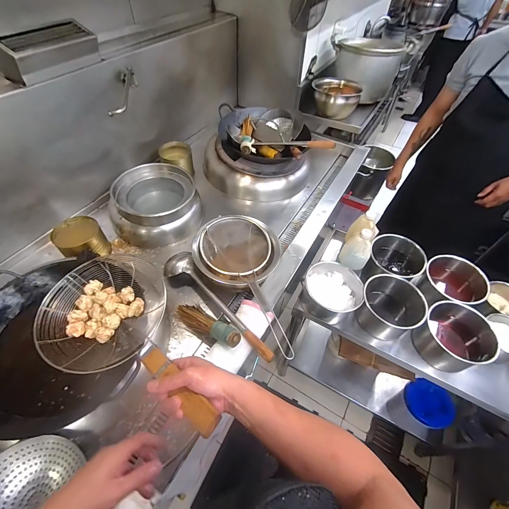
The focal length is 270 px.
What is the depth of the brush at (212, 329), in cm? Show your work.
Edges: (176, 309), (239, 342)
Real size across the line of sight ≈ 21.6 cm
Size in pixels = √((239 − 176)² + (342 − 309)²) = 71 px
Distance from the camera = focal length × real size ÷ size in pixels = 270 × 21.6 ÷ 71 = 82.1 cm
